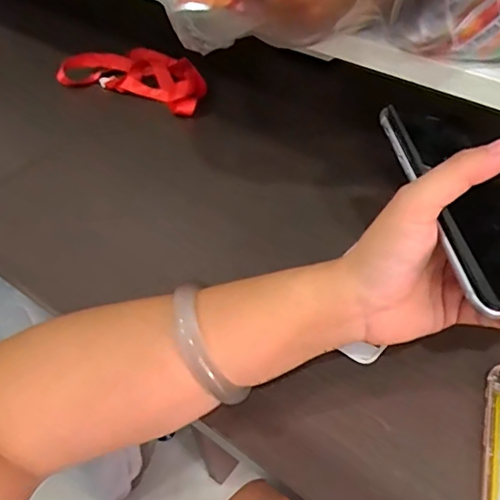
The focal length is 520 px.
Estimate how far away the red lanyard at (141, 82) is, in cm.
53.1
